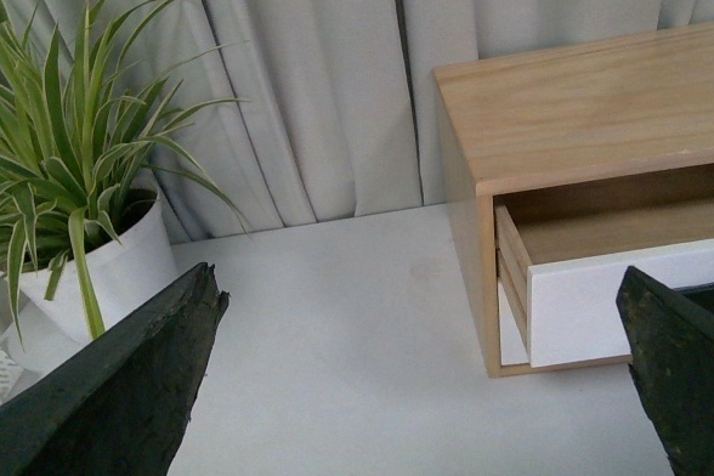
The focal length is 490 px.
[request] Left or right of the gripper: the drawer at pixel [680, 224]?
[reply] Right, I think.
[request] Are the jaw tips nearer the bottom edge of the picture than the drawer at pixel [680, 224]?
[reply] Yes.
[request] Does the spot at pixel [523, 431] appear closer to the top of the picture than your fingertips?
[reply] No.
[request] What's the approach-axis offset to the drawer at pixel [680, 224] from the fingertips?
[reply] The drawer at pixel [680, 224]: 0.244 metres.
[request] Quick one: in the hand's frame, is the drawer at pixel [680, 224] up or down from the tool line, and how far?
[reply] Shift 0.147 metres down.
